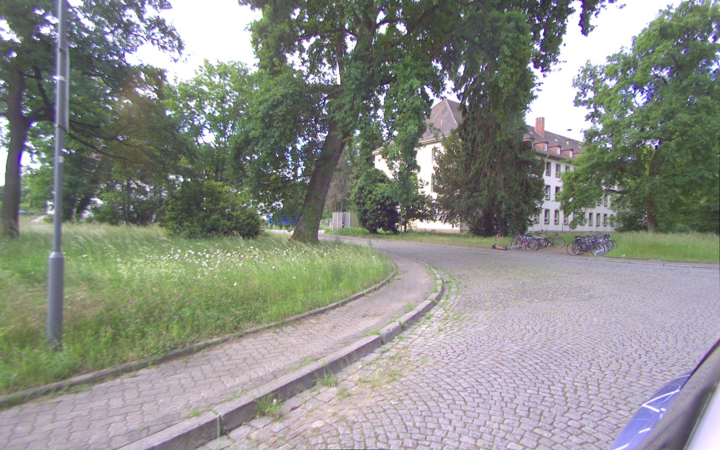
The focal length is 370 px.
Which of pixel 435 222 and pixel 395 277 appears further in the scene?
pixel 435 222

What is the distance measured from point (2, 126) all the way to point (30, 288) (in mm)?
21317

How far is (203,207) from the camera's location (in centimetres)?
2212

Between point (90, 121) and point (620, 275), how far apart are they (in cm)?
2337

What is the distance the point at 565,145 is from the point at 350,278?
69.5 m

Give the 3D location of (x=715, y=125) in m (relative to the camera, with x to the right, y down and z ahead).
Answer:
(30.19, -7.64, 31.17)

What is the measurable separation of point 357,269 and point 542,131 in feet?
219

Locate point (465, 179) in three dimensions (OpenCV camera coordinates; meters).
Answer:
(9.19, -3.28, 31.10)

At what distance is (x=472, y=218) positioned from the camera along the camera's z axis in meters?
30.6

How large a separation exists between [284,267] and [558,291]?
637 cm

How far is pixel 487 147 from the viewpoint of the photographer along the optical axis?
29596mm

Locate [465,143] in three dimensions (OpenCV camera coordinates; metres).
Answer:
(9.41, -6.31, 31.79)

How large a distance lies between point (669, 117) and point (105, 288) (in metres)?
43.8

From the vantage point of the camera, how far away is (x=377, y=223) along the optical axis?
36601 mm

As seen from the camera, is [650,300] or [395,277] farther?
[395,277]

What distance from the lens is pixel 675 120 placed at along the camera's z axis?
103 feet

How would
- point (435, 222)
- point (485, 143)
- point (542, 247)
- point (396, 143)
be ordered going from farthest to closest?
point (435, 222) → point (485, 143) → point (542, 247) → point (396, 143)

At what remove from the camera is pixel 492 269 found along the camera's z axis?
42.2ft

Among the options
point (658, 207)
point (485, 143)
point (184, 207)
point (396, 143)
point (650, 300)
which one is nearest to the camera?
point (650, 300)

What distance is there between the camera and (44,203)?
36991 mm

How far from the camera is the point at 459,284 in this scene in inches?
395

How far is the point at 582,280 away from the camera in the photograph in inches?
405

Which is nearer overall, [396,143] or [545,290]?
[545,290]
